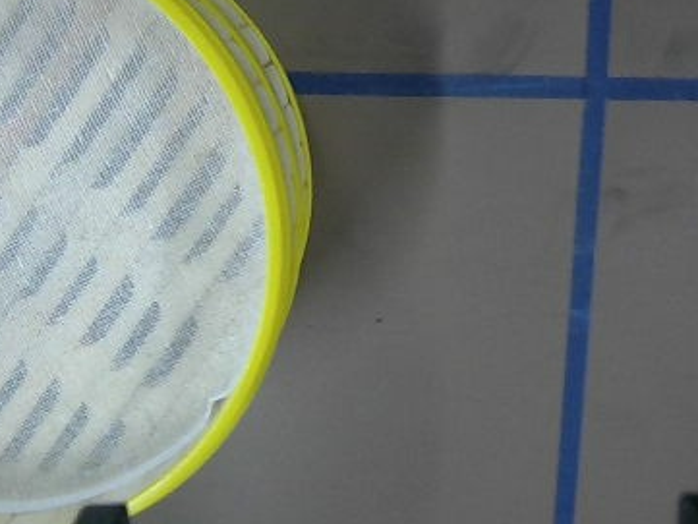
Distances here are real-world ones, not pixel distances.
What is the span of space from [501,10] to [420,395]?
18.0 centimetres

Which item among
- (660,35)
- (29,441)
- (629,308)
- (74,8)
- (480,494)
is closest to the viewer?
(74,8)

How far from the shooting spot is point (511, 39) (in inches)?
15.00

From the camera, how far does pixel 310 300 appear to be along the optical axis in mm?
415

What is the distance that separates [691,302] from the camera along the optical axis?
16.24 inches

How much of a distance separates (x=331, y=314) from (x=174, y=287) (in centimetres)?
10.9

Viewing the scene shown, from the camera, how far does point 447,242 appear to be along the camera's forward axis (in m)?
0.407

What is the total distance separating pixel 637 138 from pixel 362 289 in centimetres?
14.0

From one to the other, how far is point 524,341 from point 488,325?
19 millimetres

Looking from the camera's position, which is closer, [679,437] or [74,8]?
[74,8]

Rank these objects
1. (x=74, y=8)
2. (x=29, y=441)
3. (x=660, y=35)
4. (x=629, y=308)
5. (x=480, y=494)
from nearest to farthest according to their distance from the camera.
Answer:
1. (x=74, y=8)
2. (x=29, y=441)
3. (x=660, y=35)
4. (x=629, y=308)
5. (x=480, y=494)

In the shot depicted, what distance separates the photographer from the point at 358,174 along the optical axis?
1.308ft

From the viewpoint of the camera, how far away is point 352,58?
0.385m

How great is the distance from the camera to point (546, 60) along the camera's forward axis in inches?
15.09

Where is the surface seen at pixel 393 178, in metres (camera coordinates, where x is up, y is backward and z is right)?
(0.037, -0.399, 0.020)

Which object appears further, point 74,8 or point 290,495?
point 290,495

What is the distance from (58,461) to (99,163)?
11.5 centimetres

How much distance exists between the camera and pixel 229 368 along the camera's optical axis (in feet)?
1.083

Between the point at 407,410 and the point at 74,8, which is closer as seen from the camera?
the point at 74,8

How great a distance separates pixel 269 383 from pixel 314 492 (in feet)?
0.194

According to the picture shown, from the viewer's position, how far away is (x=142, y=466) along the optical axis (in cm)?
34.1

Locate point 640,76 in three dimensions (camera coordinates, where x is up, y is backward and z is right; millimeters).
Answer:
(81, -385, 127)

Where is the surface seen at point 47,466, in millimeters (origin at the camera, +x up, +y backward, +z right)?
(-77, -343, -114)
